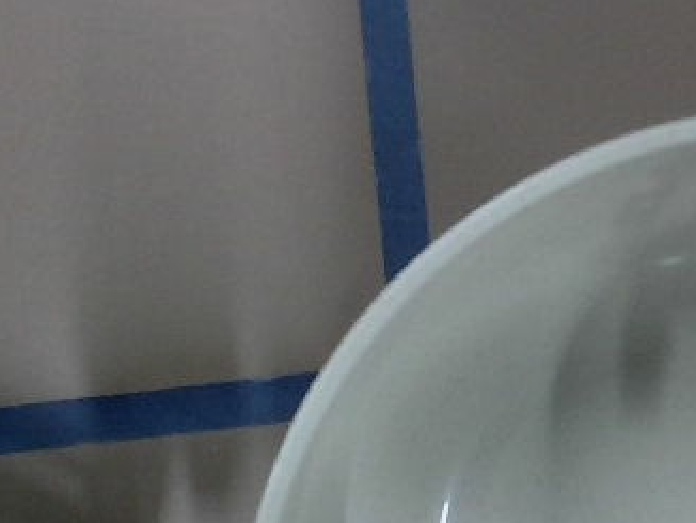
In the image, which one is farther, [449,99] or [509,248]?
[449,99]

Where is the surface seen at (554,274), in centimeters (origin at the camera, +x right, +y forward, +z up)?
(3.7, 17.9, -0.2)

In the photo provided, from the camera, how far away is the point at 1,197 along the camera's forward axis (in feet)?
0.664

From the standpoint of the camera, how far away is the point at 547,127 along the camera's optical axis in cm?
20.4

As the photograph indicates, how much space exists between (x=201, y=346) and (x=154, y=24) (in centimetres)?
6.6

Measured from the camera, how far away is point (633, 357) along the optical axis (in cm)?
19.6

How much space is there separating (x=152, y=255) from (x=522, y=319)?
7.6 cm

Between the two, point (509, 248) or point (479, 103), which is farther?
point (479, 103)

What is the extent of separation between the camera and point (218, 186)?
203 millimetres

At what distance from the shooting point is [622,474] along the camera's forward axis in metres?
0.203

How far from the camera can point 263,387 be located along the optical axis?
0.204 metres

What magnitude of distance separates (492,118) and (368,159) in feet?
0.086

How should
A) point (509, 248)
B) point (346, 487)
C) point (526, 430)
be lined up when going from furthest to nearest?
point (526, 430), point (346, 487), point (509, 248)

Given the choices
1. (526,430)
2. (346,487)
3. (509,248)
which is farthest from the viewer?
(526,430)

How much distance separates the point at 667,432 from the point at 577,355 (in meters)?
0.027

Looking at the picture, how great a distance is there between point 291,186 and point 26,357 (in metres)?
0.065

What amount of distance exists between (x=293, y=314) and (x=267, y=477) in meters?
0.035

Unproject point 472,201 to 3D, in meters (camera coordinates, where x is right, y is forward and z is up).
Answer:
(0.026, 0.204, 0.012)

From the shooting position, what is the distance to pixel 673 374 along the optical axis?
7.81 inches

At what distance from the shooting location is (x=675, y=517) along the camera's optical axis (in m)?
0.203

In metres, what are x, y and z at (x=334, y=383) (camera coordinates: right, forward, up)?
(-0.002, 0.141, -0.017)

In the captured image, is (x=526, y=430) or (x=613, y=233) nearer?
(x=613, y=233)

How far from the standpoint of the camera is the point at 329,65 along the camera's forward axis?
203 mm
